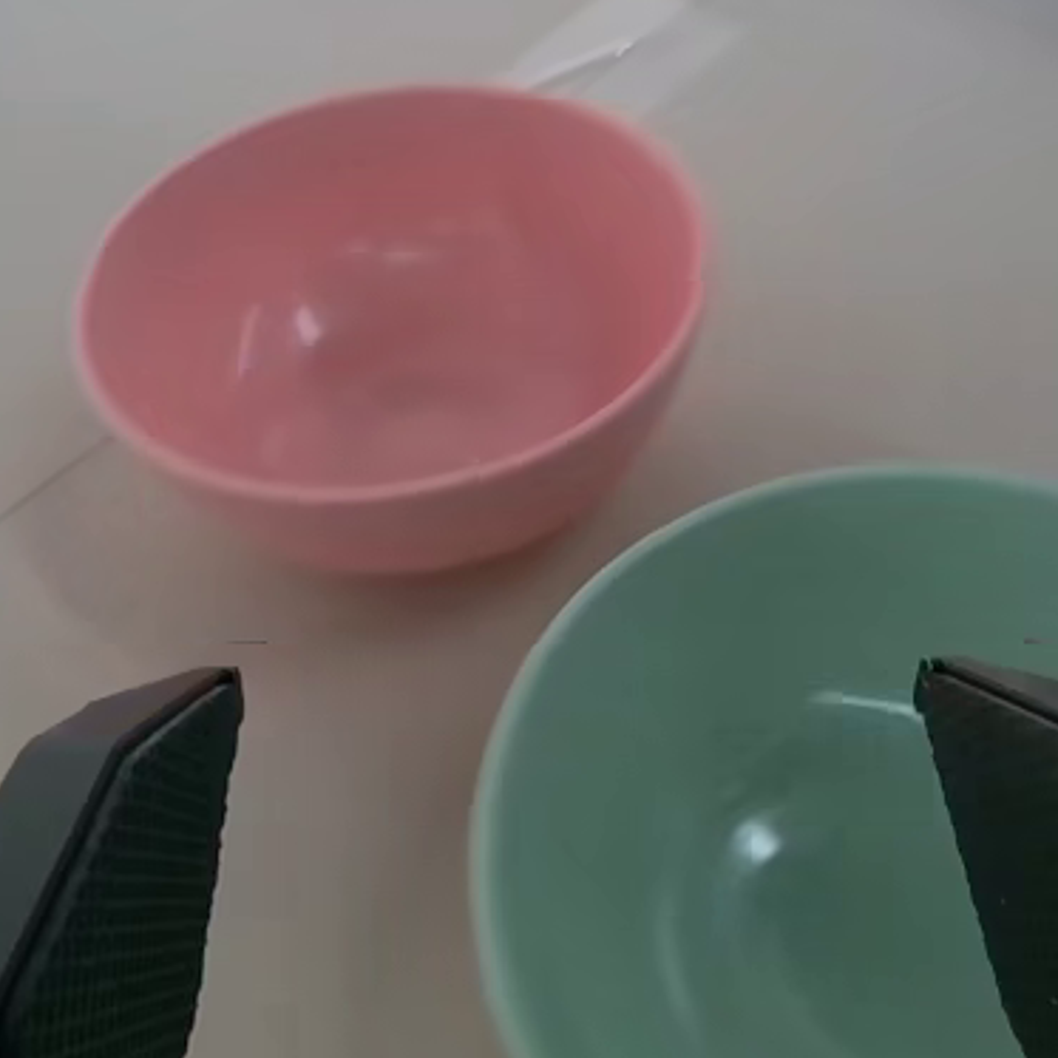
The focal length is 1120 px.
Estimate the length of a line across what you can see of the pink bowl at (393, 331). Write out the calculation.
Real size: about 12.8 cm
Edges: (75, 331), (696, 331)
Size in pixels = 696 - 75 = 621 px
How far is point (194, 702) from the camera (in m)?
0.09
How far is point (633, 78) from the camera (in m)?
0.36
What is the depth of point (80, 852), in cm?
6.8
